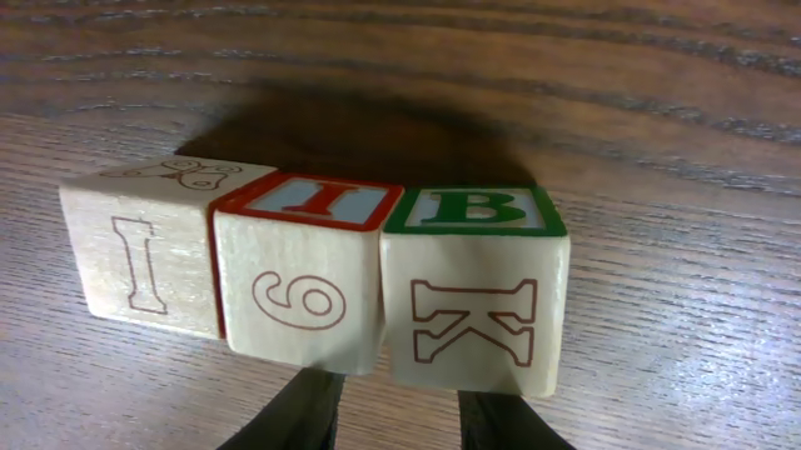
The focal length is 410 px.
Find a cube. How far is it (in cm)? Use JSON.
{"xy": [473, 239], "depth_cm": 6.3}
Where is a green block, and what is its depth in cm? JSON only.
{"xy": [482, 210], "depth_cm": 7.4}
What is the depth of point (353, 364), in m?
0.07
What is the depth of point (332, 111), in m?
0.09
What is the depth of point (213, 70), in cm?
9.3
